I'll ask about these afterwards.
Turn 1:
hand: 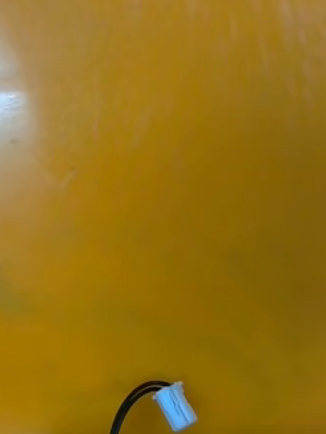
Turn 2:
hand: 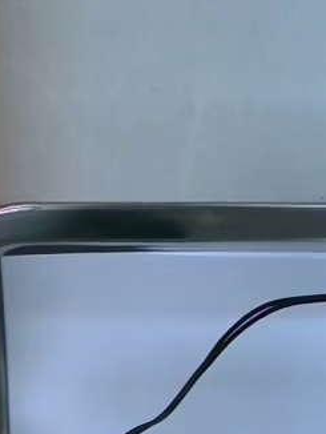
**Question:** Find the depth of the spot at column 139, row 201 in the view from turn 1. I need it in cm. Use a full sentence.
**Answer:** Along the camera's viewing axis, the spot at column 139, row 201 in the view from turn 1 is 9.9 cm out.

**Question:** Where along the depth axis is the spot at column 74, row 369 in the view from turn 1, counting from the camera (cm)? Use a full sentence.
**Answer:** Measured from the camera, the spot at column 74, row 369 in the view from turn 1 is 10.1 cm away.

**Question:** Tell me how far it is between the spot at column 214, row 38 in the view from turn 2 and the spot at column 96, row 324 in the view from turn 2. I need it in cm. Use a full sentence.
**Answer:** The spot at column 214, row 38 in the view from turn 2 and the spot at column 96, row 324 in the view from turn 2 sit about 10.8 cm from each other.

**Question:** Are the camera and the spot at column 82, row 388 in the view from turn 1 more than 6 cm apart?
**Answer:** yep

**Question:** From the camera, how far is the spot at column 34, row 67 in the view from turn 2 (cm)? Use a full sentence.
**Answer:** The photo places the spot at column 34, row 67 in the view from turn 2 at a depth of 17.5 cm.

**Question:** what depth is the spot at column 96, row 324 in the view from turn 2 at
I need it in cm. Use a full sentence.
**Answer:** The depth of the spot at column 96, row 324 in the view from turn 2 is 18.9 cm.

